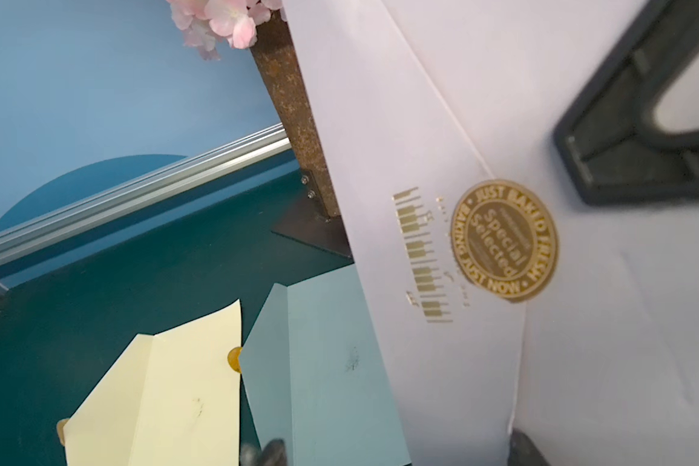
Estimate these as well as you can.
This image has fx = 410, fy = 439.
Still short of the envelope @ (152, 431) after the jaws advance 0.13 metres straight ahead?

Yes.

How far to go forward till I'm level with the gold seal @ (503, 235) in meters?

0.011 metres.

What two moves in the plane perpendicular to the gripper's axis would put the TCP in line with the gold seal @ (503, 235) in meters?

Right: 0.022 metres, up: 0.046 metres.

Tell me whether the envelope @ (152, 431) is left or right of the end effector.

Left.

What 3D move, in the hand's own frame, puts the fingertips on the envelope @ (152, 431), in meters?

Left: 0.235 metres, down: 0.264 metres, forward: 0.199 metres.

